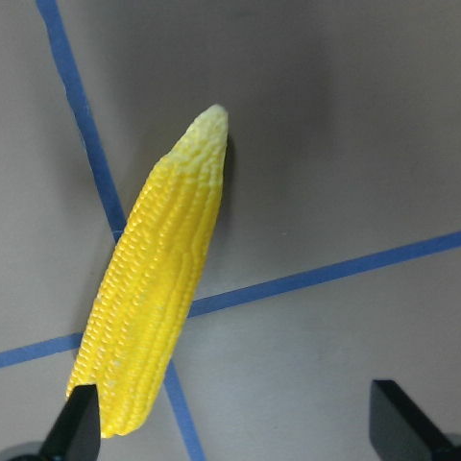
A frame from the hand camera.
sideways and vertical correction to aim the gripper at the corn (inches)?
Left: 1.5 inches / up: 0.8 inches.
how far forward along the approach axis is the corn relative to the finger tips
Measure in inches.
2.5 inches.
